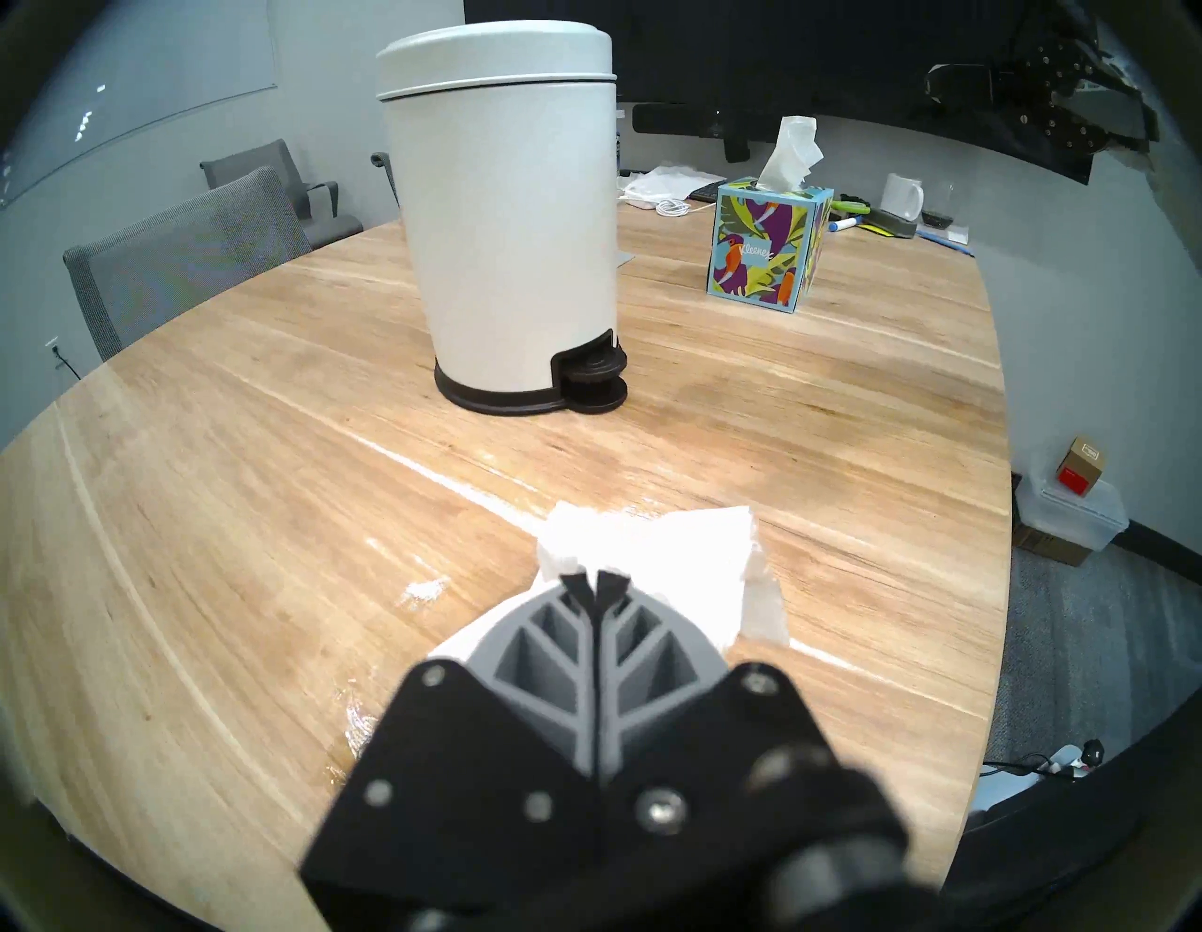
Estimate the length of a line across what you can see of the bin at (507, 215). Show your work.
Actual span: about 15.8 cm
Opposite edges: (403, 223), (616, 214)
Span in pixels = sqrt((616 - 403)^2 + (223 - 214)^2) = 213 px
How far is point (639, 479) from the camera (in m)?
0.323
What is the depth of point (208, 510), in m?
0.305
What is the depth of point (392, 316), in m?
0.548
